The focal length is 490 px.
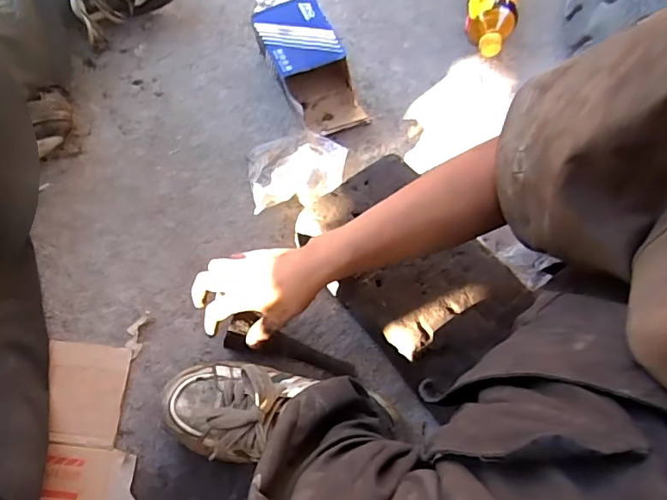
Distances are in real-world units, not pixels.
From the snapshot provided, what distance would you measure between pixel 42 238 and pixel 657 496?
664mm

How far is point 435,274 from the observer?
1.818ft

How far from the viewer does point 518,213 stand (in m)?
0.411

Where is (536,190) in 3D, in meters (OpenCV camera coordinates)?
(0.136, -0.038, 0.377)

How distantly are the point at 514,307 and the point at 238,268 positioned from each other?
293 mm

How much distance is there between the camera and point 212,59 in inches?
29.88

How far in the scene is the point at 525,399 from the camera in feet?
0.859

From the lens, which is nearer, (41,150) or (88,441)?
(88,441)

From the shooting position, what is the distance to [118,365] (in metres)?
0.555

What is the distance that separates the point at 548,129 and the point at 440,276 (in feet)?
0.711

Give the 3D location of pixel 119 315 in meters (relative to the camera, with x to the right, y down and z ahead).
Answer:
(-0.273, 0.083, 0.584)

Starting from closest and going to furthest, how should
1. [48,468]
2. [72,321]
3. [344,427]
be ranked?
[344,427], [48,468], [72,321]

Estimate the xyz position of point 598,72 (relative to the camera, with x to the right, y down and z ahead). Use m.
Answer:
(0.153, -0.103, 0.340)

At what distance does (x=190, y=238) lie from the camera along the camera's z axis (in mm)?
644

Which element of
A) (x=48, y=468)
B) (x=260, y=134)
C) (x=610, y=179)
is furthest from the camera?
(x=260, y=134)

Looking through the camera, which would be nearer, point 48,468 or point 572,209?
point 572,209

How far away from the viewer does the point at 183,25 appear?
788 mm

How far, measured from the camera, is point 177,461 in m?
0.529

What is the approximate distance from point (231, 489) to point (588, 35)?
2.440 ft

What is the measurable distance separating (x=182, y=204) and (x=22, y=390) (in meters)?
0.309

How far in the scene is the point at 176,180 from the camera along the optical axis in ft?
2.210

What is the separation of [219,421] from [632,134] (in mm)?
400

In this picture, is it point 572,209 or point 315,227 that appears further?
point 315,227
